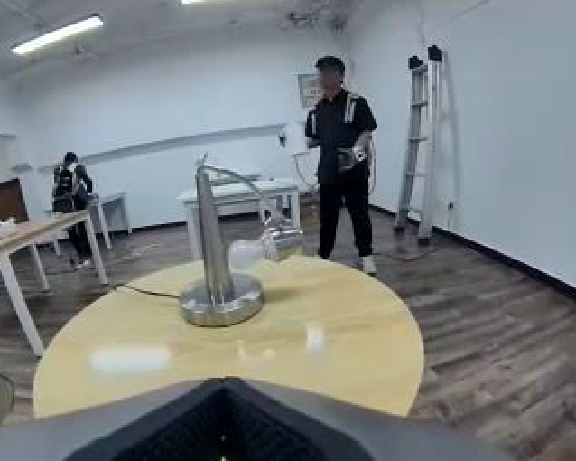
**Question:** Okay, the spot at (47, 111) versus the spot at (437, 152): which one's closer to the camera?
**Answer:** the spot at (437, 152)

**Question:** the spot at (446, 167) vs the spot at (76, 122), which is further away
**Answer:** the spot at (76, 122)

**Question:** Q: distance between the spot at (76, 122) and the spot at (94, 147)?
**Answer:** about 0.56 metres

